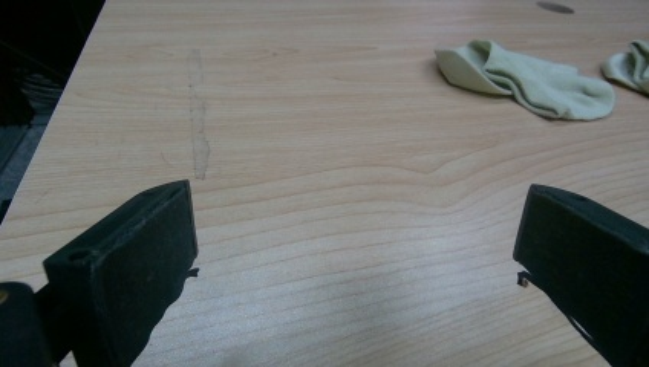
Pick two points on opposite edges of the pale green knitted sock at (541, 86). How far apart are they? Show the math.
Actual size ~ 14.0 cm
Edge pixels: (434, 52), (611, 108)
Size in the image = sqrt((611 - 434)**2 + (108 - 52)**2) = 186 px
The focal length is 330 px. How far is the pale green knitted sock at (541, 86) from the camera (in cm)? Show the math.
Depth = focal length * actual size / size in the image = 330 * 14.0 / 186 = 24.8 cm
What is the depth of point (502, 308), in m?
0.133
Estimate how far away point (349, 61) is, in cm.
28.0
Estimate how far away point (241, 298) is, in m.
0.127
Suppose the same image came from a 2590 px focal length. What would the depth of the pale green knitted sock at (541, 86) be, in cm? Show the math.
Depth = focal length * actual size / size in the image = 2590 * 14.0 / 186 = 194.9 cm
